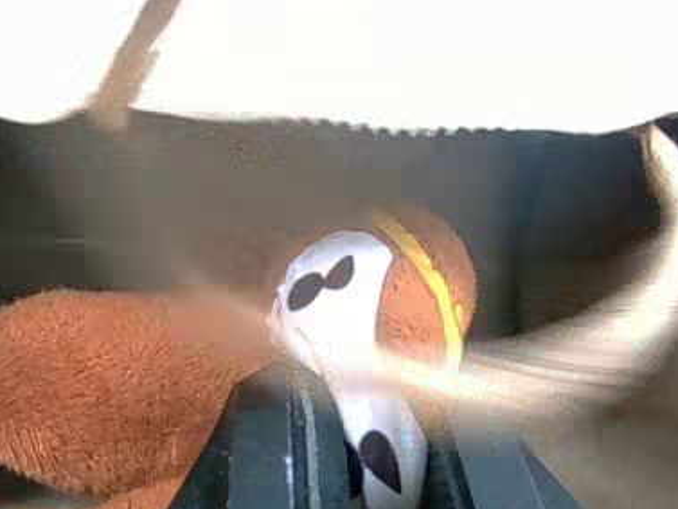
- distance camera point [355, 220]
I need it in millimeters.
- 102 mm.
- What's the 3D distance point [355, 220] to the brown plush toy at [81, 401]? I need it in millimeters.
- 49 mm.
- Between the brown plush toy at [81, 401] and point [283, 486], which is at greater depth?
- The brown plush toy at [81, 401].
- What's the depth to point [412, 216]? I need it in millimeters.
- 105 mm.
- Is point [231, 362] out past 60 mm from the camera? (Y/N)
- Y.
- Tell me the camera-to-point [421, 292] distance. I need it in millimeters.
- 92 mm.
